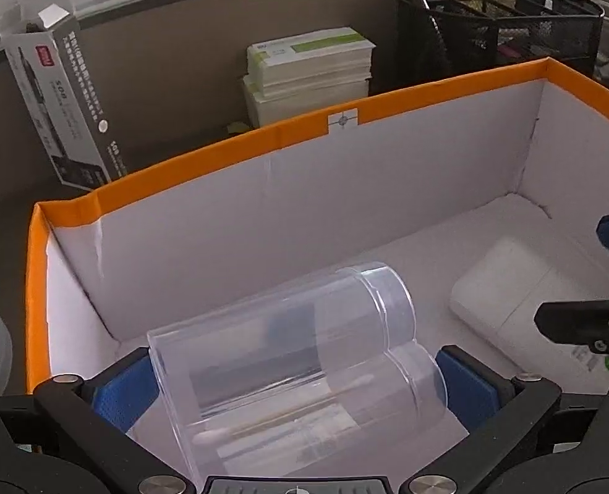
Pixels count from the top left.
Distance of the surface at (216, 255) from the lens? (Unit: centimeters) Roughly 22.5 centimeters.
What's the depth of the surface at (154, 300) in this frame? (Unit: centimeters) Roughly 22.9 centimeters.
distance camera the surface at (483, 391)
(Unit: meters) Roughly 0.102 meters.
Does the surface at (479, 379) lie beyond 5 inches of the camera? No.
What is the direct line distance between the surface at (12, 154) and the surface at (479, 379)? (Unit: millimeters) Roughly 398 millimeters.
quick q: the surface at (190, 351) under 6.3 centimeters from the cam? No.
